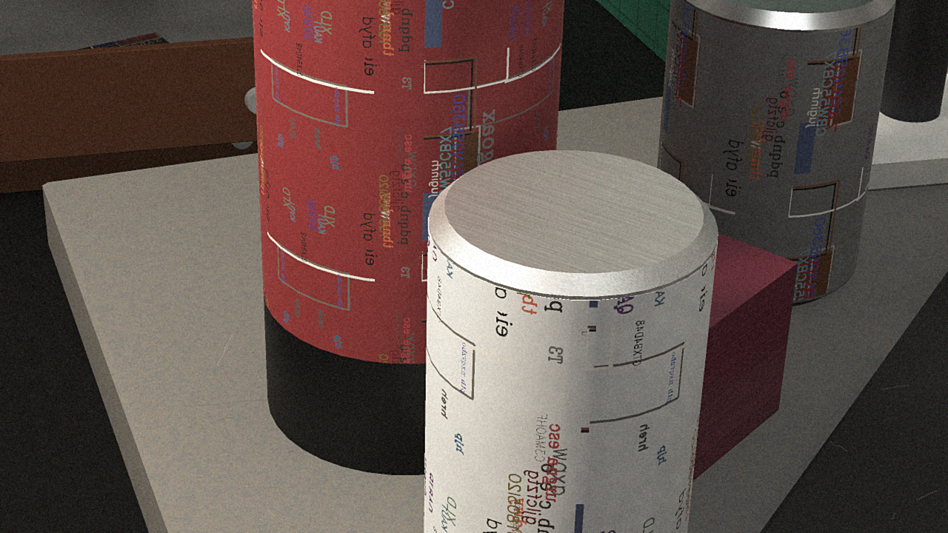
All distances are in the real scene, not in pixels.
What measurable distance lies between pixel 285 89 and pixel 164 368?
13.4cm

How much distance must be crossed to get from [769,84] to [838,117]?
0.091 feet

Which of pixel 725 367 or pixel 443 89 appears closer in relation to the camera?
pixel 443 89

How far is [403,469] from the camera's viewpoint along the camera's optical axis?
0.551 m

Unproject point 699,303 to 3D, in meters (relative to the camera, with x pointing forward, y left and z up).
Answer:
(0.460, -0.056, -0.009)

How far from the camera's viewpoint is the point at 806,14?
58.6 cm

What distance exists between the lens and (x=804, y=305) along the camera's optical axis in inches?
25.33

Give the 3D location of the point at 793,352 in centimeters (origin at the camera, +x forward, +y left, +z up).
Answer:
(61.7, -10.7, -2.9)

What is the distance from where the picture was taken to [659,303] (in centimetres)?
44.7

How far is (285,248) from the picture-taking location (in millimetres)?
531

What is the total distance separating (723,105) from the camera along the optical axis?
0.605 metres

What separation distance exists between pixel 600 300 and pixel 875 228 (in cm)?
28.2

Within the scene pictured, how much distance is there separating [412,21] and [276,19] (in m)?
0.042

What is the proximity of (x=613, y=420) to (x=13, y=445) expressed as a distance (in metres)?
1.241

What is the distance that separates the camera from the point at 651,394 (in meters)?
0.460

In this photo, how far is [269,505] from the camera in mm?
538

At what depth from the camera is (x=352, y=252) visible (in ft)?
1.693

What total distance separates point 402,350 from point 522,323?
3.57 inches

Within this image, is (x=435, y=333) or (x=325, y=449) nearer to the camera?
(x=435, y=333)

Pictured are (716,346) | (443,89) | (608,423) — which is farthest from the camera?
(716,346)

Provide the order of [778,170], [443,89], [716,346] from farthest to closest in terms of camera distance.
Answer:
[778,170]
[716,346]
[443,89]

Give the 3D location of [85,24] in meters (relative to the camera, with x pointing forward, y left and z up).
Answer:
(2.077, 0.438, 0.274)
